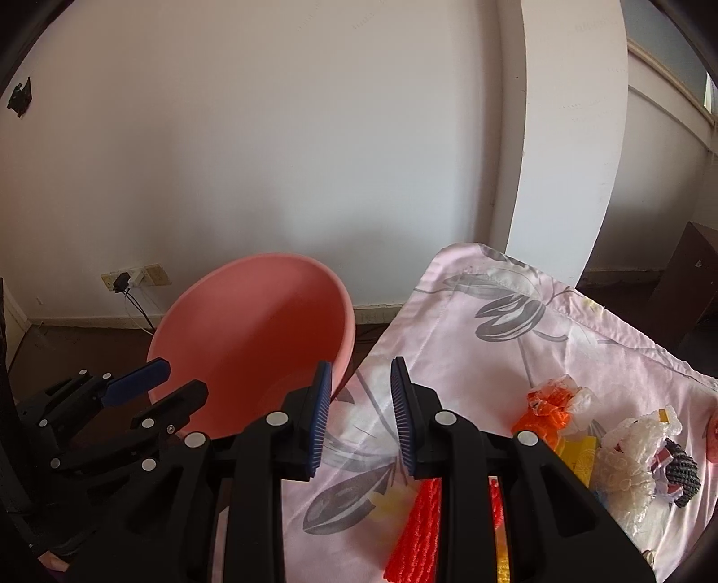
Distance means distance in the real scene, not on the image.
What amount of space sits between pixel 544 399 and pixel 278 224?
2.103 feet

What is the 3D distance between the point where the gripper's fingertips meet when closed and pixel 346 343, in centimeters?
8.1

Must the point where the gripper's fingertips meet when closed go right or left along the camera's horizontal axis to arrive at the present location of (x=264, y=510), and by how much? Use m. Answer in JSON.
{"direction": "left", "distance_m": 0.022}

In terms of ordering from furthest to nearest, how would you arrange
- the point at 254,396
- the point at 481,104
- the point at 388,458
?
the point at 481,104 > the point at 254,396 > the point at 388,458

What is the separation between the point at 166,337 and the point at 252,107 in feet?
1.531

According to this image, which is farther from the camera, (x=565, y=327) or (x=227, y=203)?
(x=227, y=203)

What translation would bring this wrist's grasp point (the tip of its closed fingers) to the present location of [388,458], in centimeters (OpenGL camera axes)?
(1.9, -8.2, -4.6)

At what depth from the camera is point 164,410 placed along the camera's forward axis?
4.24 inches

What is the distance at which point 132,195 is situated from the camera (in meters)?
0.551

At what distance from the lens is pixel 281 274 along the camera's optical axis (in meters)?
0.315

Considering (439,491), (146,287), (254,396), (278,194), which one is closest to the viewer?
(439,491)

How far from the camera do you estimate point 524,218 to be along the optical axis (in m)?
0.476

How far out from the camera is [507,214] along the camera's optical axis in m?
0.499

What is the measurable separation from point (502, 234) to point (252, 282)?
50.9 centimetres

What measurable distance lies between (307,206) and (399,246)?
0.248 meters

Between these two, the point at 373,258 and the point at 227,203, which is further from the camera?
the point at 373,258

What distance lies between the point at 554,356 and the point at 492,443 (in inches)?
7.85

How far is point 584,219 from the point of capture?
45.4 centimetres

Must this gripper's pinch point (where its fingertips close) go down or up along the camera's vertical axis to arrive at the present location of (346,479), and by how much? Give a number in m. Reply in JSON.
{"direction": "down", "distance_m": 0.095}

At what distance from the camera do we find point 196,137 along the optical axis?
46.8 cm

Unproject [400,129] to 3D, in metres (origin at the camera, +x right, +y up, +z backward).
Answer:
(0.080, 0.329, -0.476)

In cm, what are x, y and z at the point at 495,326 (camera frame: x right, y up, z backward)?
(13.2, -3.1, -24.6)

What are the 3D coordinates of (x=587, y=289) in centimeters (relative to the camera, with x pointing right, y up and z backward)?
(92.9, 2.3, -85.0)

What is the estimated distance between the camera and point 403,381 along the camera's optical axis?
0.102 m

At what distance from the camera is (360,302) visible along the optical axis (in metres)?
0.834

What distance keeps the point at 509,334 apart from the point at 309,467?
0.766 feet

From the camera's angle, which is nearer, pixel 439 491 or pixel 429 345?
pixel 439 491
